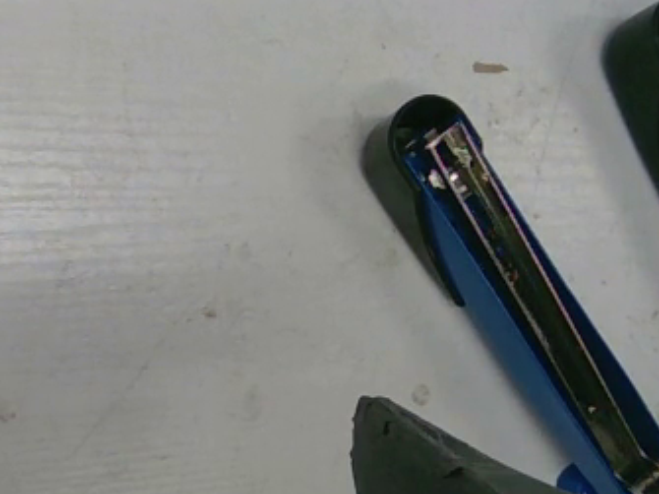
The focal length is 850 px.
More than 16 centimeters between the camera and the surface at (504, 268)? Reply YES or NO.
YES.
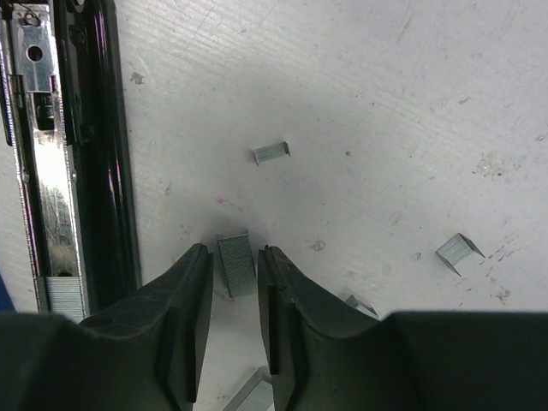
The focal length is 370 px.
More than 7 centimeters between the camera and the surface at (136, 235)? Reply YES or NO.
YES.
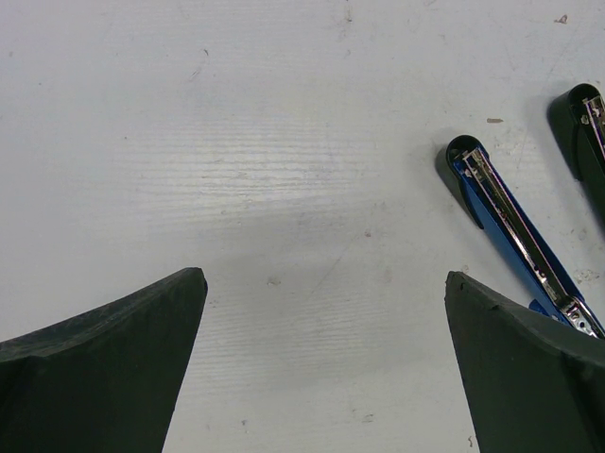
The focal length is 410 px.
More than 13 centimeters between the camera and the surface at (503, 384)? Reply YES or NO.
NO.
